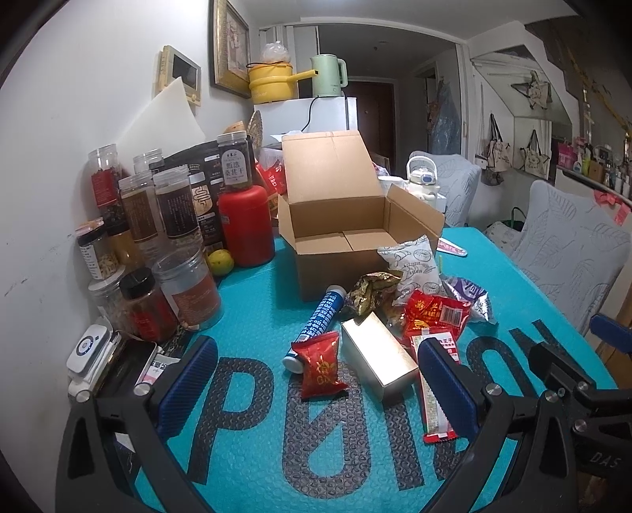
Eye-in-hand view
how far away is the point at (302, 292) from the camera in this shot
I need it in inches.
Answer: Looking through the camera, the point at (302, 292) is about 14.7 inches away.
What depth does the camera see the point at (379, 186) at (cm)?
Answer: From where the picture was taken, the point at (379, 186) is about 55.8 centimetres away.
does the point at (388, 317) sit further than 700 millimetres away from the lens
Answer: no
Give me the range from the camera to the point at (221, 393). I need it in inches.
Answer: In camera coordinates, the point at (221, 393) has a depth of 9.4 inches.
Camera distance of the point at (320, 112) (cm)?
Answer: The z-distance from the camera to the point at (320, 112) is 100.3 centimetres.
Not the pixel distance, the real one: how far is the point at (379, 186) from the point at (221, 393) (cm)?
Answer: The straight-line distance between the point at (379, 186) and the point at (221, 393) is 53.9 centimetres.
